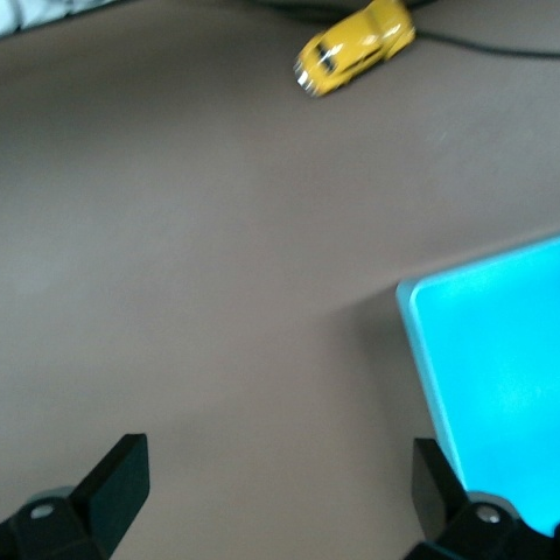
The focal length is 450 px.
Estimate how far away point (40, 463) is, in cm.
44.8
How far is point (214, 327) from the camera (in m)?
0.443
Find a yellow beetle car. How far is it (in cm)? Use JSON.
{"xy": [377, 32], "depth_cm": 38.7}
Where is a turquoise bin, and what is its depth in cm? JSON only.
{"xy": [548, 343], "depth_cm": 45.8}
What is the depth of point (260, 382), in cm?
45.0
